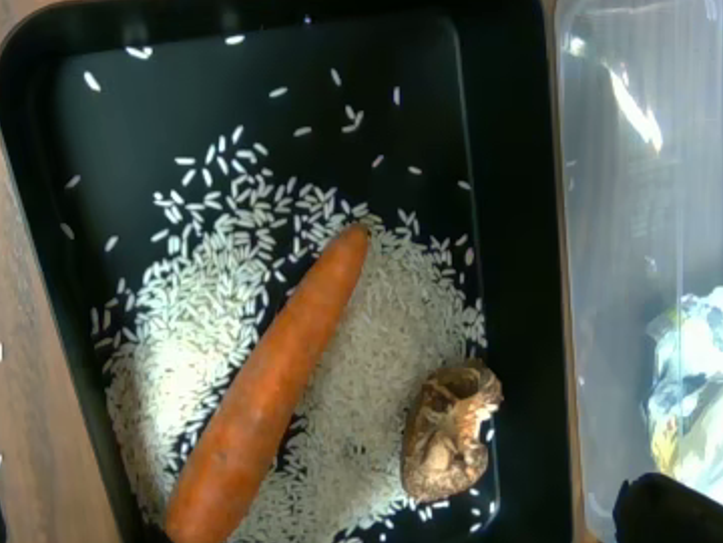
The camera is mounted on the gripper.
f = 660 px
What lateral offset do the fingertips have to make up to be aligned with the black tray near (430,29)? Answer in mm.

Right by 47mm.

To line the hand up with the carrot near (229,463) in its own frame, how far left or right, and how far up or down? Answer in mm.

Left by 29mm, down by 90mm.

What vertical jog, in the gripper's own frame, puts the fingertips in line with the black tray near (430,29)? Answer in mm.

Up by 48mm.

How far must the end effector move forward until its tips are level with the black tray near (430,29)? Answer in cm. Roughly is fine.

Approx. 20cm.

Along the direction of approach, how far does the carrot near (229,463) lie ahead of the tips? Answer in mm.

Approx. 111mm.

